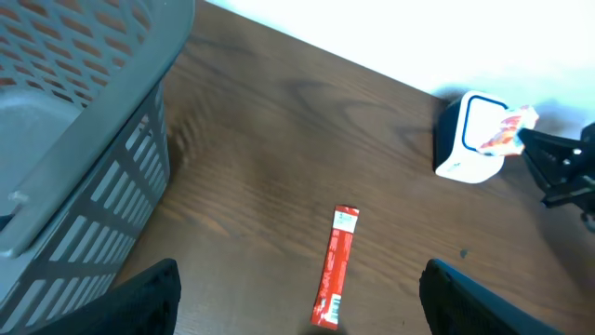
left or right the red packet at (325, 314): Right.
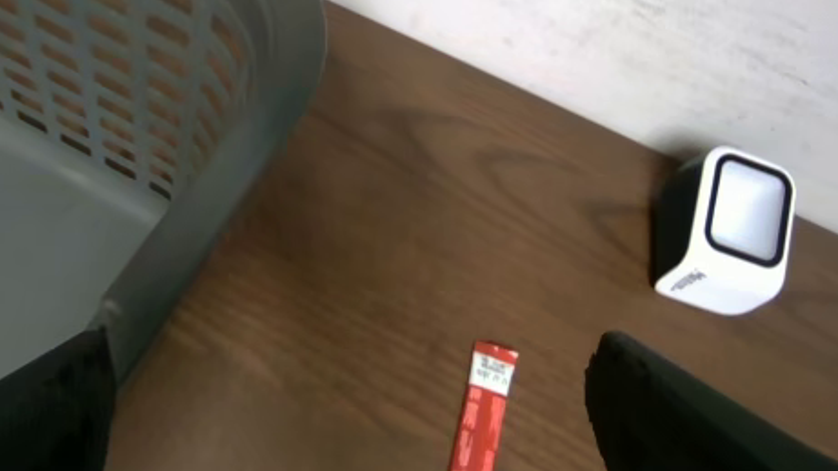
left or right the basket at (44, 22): Left.
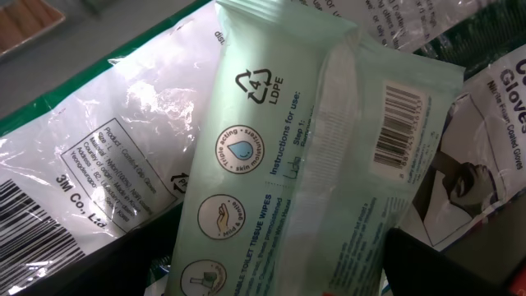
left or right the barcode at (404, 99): Right.
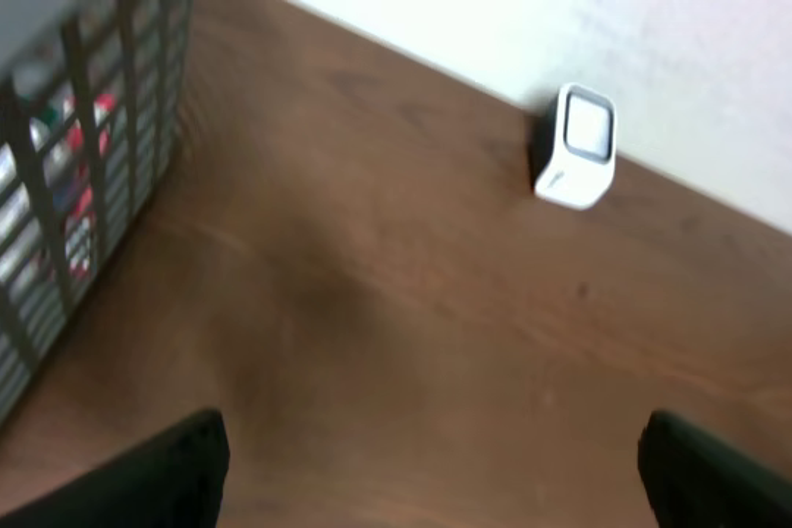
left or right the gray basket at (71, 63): Left.
